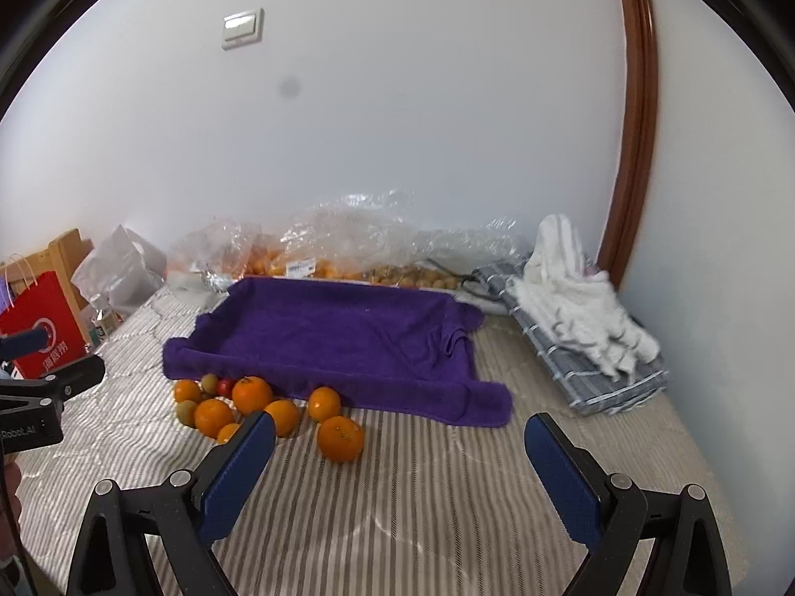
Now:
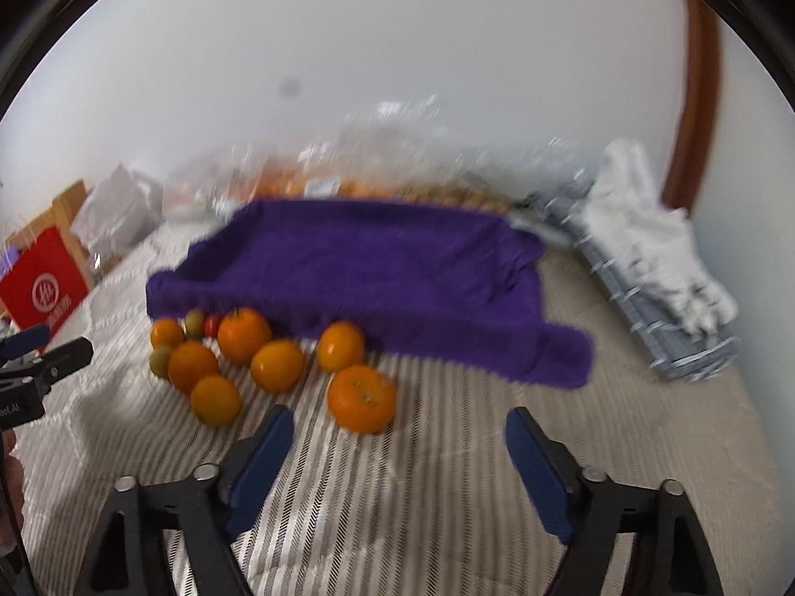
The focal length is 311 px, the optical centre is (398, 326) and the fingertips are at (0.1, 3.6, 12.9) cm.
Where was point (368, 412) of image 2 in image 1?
[345, 446]
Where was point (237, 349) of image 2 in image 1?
[248, 405]
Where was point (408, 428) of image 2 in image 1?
[373, 458]
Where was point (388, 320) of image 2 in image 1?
[357, 385]
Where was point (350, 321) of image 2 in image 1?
[329, 387]
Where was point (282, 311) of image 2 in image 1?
[280, 378]
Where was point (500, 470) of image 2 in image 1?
[438, 484]
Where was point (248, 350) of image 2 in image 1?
[256, 406]
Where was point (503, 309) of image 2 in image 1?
[442, 373]
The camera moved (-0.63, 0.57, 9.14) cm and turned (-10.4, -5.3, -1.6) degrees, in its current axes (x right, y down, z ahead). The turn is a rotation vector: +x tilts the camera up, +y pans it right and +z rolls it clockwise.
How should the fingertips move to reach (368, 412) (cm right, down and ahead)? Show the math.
Same point in image 1: (345, 446)
Lens distortion: too large to triangulate
Estimated depth ≈ 16.7 cm
Right of the camera = (x - centre x) * depth / focal length = (368 - 398) * 16.7 / 311 = -1.6 cm
Down from the camera = (y - centre y) * depth / focal length = (412 - 326) * 16.7 / 311 = 4.6 cm
From the fingertips = (right, down, depth) - fingertips = (-1.6, 4.6, 16.7) - (0.1, 3.6, 12.9) = (-1.7, 1.0, 3.8) cm
Between the fingers? no
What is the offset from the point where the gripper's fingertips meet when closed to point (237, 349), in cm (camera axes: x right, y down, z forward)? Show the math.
Same point in image 1: (248, 405)
Lens distortion: too large to triangulate
Estimated depth ≈ 19.6 cm
Right of the camera ≈ -11.3 cm
Down from the camera ≈ 1.6 cm
From the fingertips = (right, down, depth) - fingertips = (-11.3, 1.6, 19.6) - (0.1, 3.6, 12.9) = (-11.4, -2.0, 6.7) cm
Between the fingers? no
